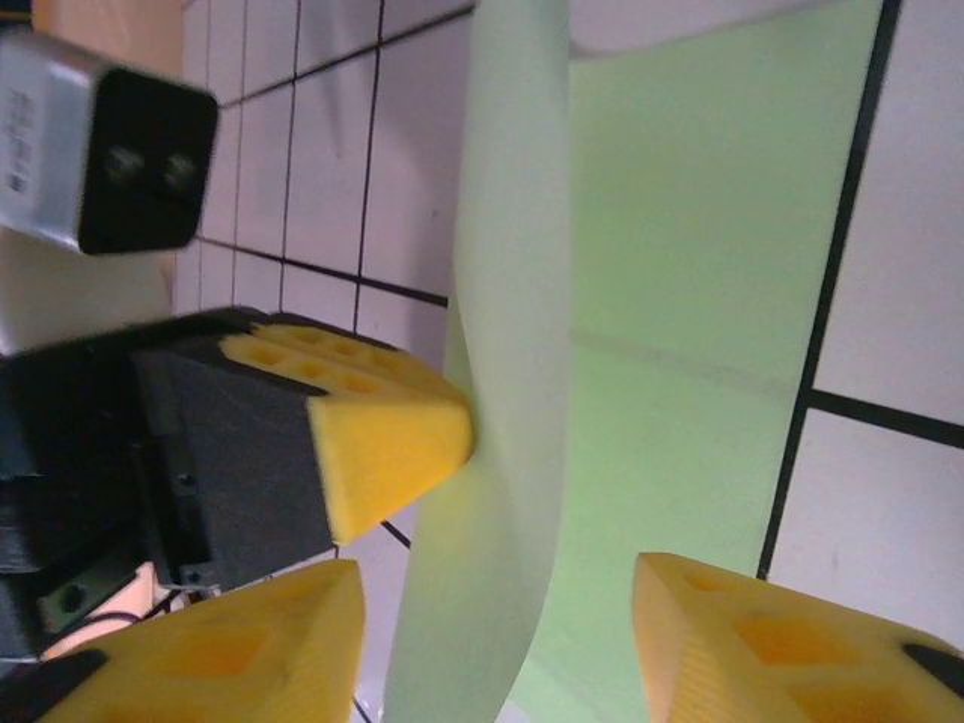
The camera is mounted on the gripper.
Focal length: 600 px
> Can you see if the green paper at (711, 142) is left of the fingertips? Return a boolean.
False
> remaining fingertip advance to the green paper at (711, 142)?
About 7 centimeters
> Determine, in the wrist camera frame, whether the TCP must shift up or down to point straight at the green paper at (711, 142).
Up
